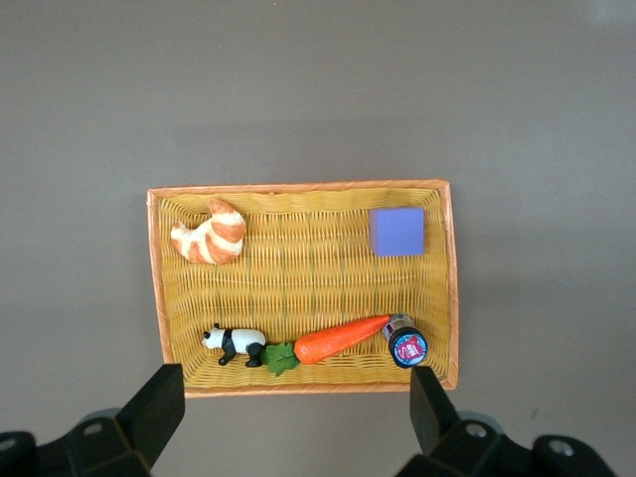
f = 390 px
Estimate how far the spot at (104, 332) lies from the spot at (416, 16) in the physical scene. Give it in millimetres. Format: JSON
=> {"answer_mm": 651}
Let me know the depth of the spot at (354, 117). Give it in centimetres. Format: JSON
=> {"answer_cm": 55.4}
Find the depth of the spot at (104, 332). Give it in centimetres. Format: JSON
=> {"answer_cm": 57.7}
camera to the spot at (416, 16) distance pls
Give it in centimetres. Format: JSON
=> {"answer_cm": 54.3}
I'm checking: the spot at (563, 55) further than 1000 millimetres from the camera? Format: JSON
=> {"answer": false}
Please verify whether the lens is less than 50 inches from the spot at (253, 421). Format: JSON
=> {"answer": true}
